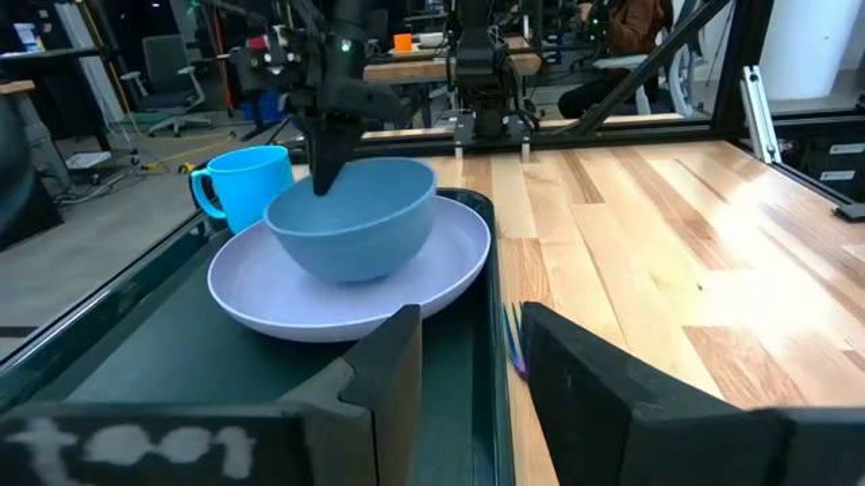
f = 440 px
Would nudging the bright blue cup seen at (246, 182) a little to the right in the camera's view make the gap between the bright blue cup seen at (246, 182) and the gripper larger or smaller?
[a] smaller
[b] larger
[a] smaller
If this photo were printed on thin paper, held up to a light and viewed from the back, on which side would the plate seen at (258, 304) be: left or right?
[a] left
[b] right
[b] right
